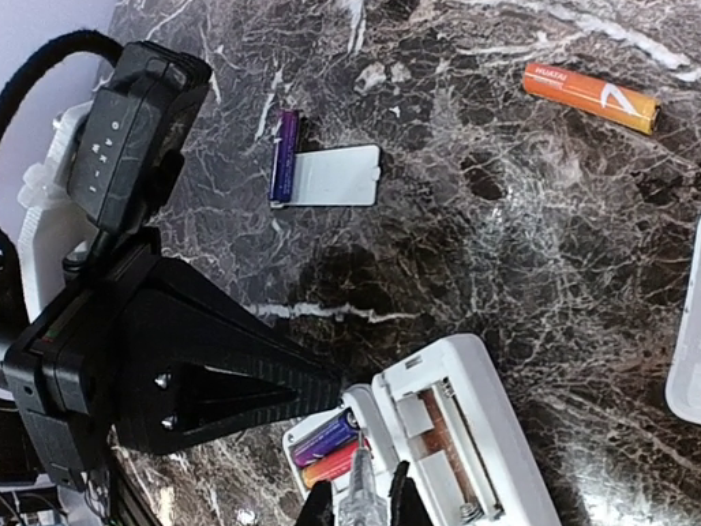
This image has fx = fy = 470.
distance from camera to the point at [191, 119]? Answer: 5.4 inches from the camera.
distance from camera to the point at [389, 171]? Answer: 6.9 inches from the camera.
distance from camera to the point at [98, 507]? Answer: 16.0 inches from the camera.
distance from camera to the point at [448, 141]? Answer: 6.2 inches from the camera.
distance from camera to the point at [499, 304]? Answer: 5.6 inches from the camera.
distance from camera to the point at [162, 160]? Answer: 5.1 inches from the camera.
